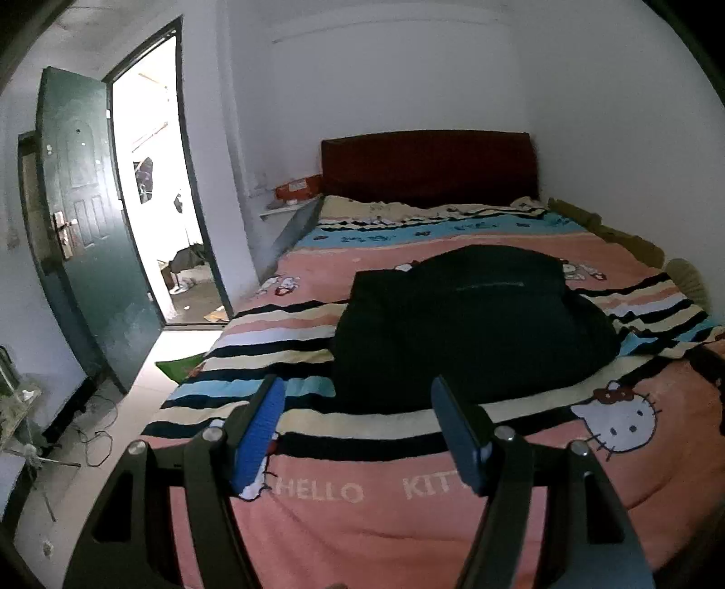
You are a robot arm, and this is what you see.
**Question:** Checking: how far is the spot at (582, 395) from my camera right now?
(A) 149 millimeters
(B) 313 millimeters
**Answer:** B

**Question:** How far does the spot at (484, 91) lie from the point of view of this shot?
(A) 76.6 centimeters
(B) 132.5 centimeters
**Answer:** B

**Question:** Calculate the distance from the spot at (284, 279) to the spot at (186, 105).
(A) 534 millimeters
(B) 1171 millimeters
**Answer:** B

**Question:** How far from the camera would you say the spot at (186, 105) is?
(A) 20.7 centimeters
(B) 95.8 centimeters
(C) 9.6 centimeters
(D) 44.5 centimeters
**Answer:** B

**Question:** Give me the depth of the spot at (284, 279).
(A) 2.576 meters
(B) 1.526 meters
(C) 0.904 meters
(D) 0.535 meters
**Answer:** C

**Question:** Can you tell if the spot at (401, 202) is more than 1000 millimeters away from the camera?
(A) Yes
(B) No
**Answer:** A

